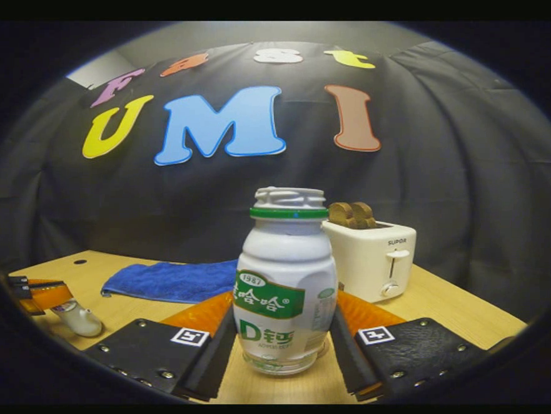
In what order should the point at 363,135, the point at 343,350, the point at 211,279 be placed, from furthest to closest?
1. the point at 363,135
2. the point at 211,279
3. the point at 343,350

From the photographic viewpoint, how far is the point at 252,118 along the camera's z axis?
45.7cm

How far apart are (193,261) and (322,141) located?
53.4 centimetres

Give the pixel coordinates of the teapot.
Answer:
(78, 316)

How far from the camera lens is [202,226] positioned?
1.603ft

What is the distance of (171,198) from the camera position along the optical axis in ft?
1.554

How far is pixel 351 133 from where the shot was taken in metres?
0.474

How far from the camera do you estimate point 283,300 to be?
0.262ft

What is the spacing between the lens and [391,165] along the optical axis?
1.602 feet

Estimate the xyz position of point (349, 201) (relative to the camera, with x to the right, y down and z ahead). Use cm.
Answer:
(20.7, -2.2, 49.9)

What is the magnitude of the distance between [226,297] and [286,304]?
0.060m

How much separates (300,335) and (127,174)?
0.655 metres

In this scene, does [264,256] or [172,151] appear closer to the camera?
[264,256]

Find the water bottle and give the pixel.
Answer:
[284, 282]

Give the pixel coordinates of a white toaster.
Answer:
(370,259)

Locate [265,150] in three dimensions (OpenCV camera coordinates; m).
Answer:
(-0.025, -0.169, 0.472)

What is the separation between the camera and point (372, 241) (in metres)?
0.248

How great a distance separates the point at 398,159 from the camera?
484 millimetres

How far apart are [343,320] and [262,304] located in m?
0.049

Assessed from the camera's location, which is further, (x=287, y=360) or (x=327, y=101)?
(x=327, y=101)
